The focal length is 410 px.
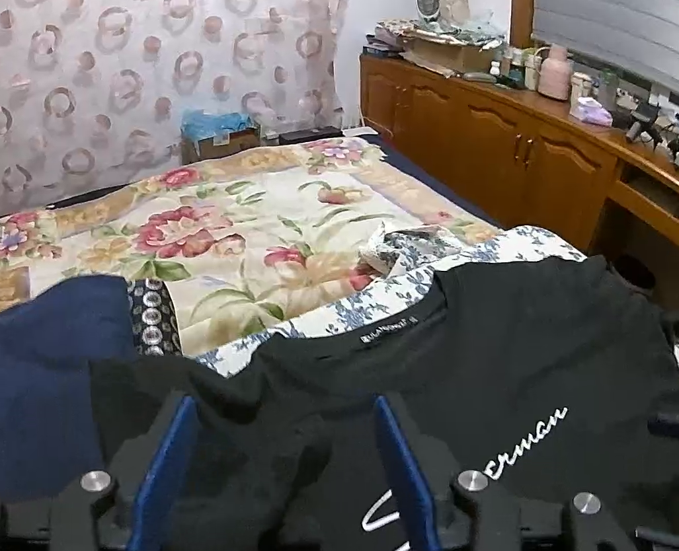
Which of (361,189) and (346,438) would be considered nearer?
(346,438)

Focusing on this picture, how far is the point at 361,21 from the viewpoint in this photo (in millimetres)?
1930

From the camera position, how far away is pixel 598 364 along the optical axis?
330mm

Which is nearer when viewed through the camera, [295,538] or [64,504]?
[64,504]

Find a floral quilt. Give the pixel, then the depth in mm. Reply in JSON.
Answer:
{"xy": [225, 248], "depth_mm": 921}

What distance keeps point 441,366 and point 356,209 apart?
2.617ft

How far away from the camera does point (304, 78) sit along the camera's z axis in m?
1.922

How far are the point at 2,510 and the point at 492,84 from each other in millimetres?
1854

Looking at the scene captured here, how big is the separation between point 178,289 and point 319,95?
1.546 meters

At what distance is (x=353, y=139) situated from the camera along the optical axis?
150.0 cm

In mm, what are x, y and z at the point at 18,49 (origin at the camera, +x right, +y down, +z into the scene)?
(-1321, -1018, 1131)

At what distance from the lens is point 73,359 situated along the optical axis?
0.664 feet

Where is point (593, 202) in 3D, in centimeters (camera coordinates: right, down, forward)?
(89.4, -26.2, 120.5)

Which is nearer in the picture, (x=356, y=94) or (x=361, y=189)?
(x=361, y=189)

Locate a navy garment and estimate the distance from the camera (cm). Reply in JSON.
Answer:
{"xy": [27, 387], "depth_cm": 18.3}

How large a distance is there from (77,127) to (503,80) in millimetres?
1929

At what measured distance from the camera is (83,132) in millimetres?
1517

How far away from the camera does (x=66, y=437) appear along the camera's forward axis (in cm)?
16.4

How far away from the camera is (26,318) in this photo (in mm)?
221

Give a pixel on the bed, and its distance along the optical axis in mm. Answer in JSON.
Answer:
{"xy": [265, 228], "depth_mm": 999}
